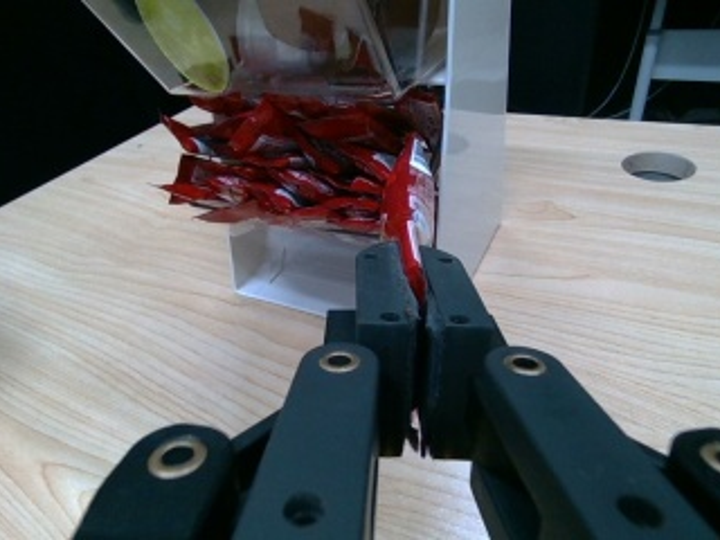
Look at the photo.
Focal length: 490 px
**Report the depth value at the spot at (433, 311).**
0.085 m

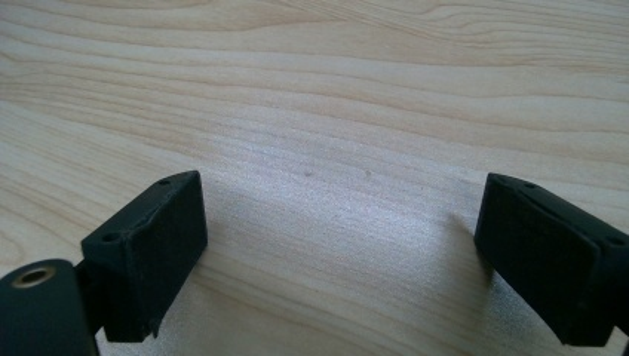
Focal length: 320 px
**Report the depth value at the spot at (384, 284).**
0.094 m

